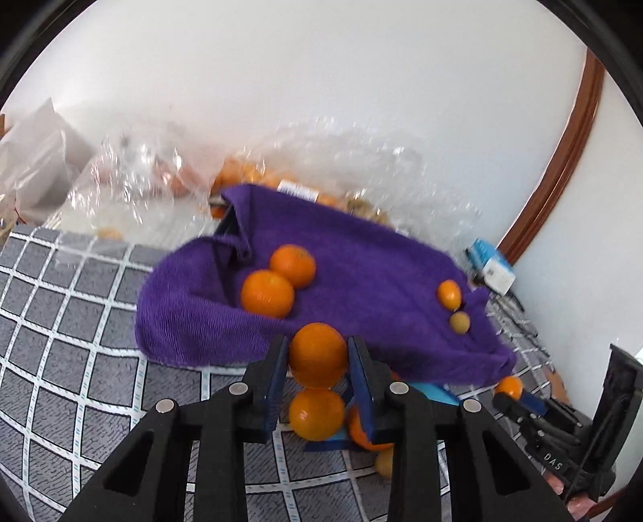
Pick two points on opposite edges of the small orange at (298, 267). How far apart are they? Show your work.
Real span ≈ 4.0 cm
Endpoints: (275, 250), (313, 278)
Span in the image = √((313 − 275)² + (278 − 250)²) = 47 px
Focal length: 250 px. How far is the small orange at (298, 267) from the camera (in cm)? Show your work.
Depth = focal length × real span / span in the image = 250 × 4.0 / 47 = 21.3 cm
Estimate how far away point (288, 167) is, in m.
0.339
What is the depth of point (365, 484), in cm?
11.3
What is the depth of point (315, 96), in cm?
31.8
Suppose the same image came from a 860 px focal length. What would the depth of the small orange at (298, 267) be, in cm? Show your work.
Depth = focal length × real span / span in the image = 860 × 4.0 / 47 = 73.2 cm
